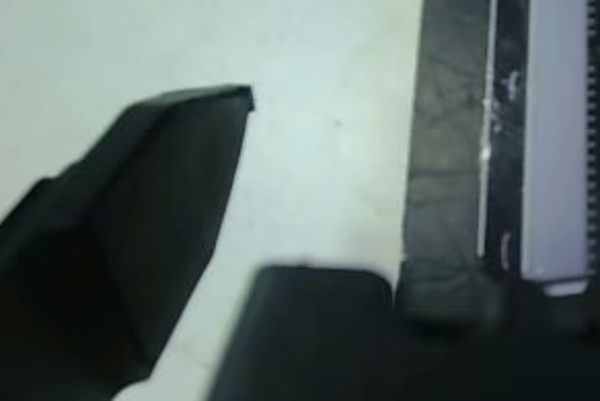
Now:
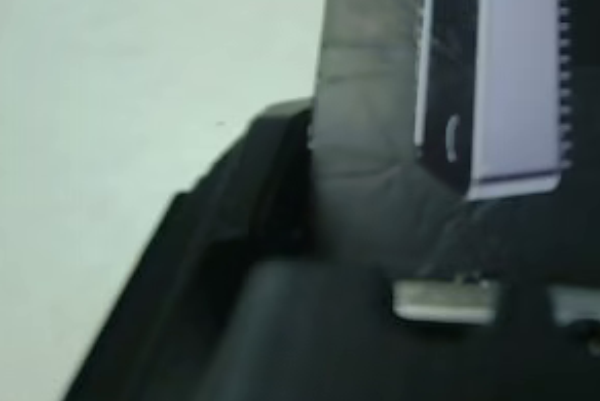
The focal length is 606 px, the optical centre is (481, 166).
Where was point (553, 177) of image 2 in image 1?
moved
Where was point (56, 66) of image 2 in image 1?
out of view
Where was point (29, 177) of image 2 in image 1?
out of view
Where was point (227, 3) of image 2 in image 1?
out of view
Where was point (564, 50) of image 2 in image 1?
moved
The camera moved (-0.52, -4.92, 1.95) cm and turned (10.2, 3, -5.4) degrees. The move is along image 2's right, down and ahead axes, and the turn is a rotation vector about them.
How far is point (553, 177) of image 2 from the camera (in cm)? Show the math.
In image 1: it moved, so can't triangulate
Depth by eye ~ 9.1 cm
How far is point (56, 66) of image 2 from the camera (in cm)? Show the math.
In image 1: out of view, so can't triangulate
Depth by eye ~ 19.9 cm
